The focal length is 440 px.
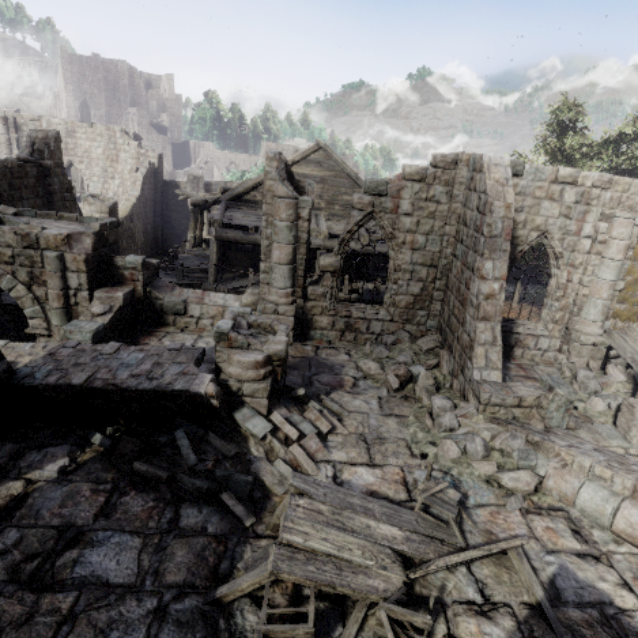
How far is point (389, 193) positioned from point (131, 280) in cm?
801

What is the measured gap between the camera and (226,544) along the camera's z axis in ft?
20.5

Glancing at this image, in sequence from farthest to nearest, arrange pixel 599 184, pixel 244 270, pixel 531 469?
pixel 244 270 → pixel 599 184 → pixel 531 469

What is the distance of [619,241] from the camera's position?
12350 millimetres

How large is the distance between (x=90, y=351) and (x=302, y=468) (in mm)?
4905

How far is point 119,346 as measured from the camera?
917 cm

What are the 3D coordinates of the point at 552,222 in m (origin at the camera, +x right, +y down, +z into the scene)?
(7.14, -2.92, 12.75)

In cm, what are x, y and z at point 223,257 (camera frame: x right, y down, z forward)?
(-436, -284, 2108)

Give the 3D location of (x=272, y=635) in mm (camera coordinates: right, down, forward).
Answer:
(-482, 3421, 4619)

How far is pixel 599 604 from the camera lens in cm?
562

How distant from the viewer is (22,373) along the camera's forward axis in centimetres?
874

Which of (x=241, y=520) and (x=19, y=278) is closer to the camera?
(x=241, y=520)

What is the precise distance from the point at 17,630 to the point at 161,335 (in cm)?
888

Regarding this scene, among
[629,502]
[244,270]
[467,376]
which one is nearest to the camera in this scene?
[629,502]

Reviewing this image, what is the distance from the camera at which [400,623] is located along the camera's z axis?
5205mm

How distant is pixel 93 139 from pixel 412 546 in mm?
37303

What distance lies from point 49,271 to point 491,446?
12.1m

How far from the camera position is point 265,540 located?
6350 mm

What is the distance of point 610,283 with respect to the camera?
12.7 meters

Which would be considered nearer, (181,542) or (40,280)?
(181,542)

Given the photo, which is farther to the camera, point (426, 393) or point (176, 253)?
point (176, 253)

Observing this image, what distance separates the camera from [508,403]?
9209mm

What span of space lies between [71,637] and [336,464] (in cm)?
450
